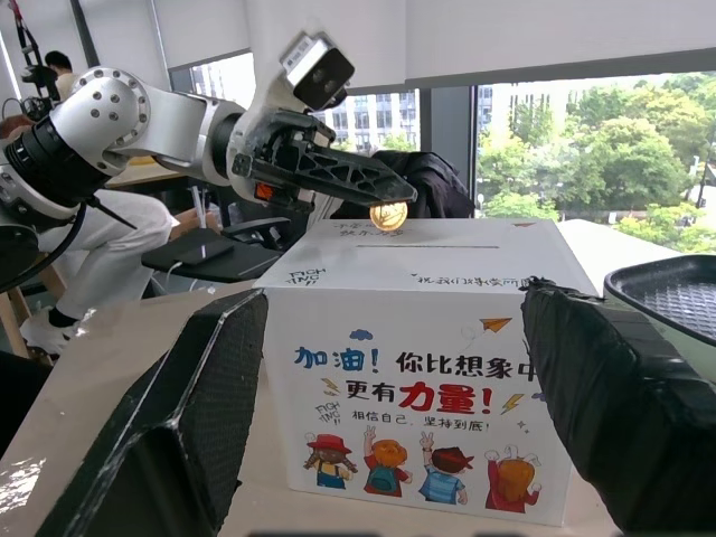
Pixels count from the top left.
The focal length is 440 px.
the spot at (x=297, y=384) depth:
240 millimeters
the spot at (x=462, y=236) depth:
270 millimeters
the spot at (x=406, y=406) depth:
226 millimeters
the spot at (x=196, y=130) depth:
311 millimeters
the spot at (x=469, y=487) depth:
233 millimeters
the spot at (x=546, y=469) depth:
220 millimeters
